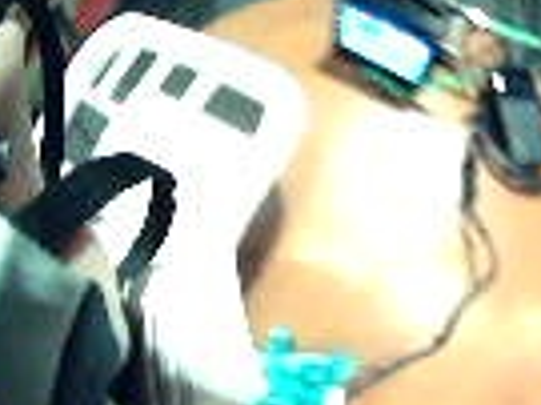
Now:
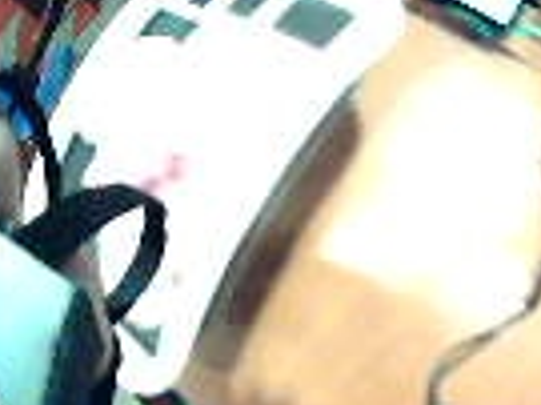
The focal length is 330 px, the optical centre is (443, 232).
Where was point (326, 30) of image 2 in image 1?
[243, 124]
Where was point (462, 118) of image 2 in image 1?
[378, 180]
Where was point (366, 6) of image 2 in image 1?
[274, 99]
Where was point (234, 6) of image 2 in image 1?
[162, 87]
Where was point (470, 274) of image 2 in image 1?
[396, 324]
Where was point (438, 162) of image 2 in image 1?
[358, 225]
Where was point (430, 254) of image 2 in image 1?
[358, 311]
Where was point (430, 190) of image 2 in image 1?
[353, 253]
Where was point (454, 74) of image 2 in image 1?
[369, 135]
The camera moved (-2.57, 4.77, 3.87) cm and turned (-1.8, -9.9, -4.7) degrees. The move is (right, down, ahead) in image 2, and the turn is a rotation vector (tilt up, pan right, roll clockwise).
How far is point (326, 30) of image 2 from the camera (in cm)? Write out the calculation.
Match in image 1: (243, 124)
Lens distortion: too large to triangulate
Estimated depth ≈ 21.3 cm
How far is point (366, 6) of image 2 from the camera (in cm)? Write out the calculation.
Match in image 1: (274, 99)
Lens distortion: too large to triangulate
Estimated depth ≈ 20.4 cm
